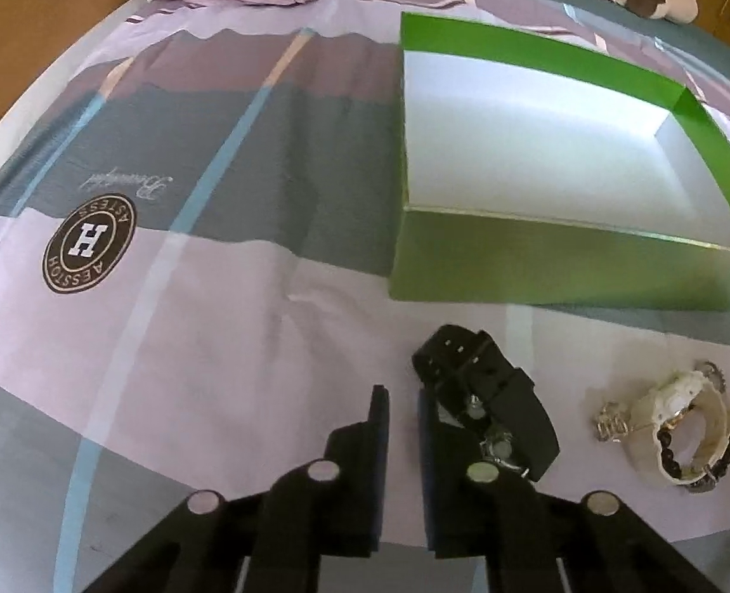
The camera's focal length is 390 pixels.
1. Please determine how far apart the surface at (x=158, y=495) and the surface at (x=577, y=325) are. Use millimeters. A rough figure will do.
233 millimeters
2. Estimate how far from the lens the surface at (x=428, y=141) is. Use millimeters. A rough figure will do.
255 millimeters
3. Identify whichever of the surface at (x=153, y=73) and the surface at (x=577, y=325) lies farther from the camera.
The surface at (x=153, y=73)
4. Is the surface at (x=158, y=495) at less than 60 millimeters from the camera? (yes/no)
No
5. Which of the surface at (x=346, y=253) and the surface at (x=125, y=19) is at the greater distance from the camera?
The surface at (x=125, y=19)
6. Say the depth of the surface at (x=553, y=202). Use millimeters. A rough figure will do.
232 millimeters
